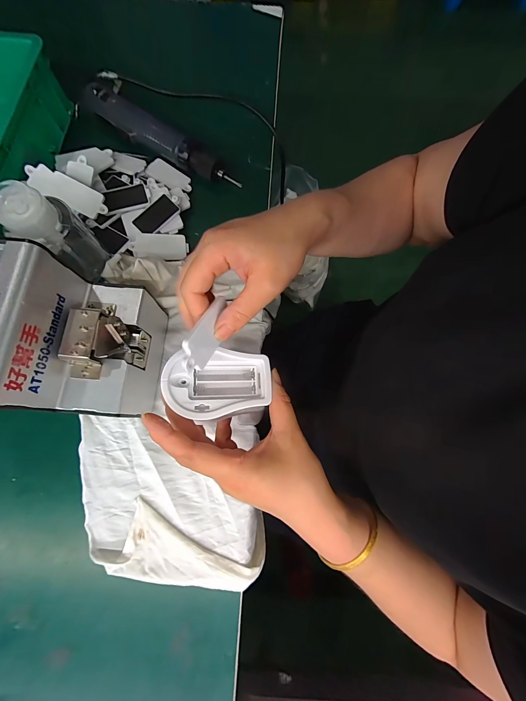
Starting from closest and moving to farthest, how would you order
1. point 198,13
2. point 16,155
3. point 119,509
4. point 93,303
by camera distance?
1. point 93,303
2. point 119,509
3. point 16,155
4. point 198,13

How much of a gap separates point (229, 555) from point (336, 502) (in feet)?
0.48

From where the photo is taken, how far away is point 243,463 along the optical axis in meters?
0.20

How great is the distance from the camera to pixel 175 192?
0.37 meters

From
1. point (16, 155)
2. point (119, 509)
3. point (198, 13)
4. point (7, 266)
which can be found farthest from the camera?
point (198, 13)

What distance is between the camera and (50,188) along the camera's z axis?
1.067 feet

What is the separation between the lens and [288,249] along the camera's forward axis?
0.680 ft

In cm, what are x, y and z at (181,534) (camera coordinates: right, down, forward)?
(-8.5, 19.2, 28.6)

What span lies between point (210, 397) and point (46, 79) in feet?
1.61

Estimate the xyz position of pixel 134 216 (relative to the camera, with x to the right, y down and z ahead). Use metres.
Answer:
(-0.165, -0.172, 0.351)

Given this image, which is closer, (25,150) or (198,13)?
(25,150)

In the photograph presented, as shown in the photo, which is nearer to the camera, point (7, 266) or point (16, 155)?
point (7, 266)

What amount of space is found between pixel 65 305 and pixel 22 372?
67mm

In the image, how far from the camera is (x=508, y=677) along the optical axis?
17.5 cm

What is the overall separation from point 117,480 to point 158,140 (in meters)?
0.44

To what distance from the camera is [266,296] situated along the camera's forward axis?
21.3 cm

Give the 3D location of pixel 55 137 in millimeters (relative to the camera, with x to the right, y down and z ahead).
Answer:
(-296, -304, 392)

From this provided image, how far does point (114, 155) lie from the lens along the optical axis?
1.258 feet

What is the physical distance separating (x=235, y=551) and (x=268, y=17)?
2.677 feet

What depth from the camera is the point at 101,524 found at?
29.0cm

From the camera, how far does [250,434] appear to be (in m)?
0.32

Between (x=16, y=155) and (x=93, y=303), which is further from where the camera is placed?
(x=16, y=155)

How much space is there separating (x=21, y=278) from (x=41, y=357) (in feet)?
0.20
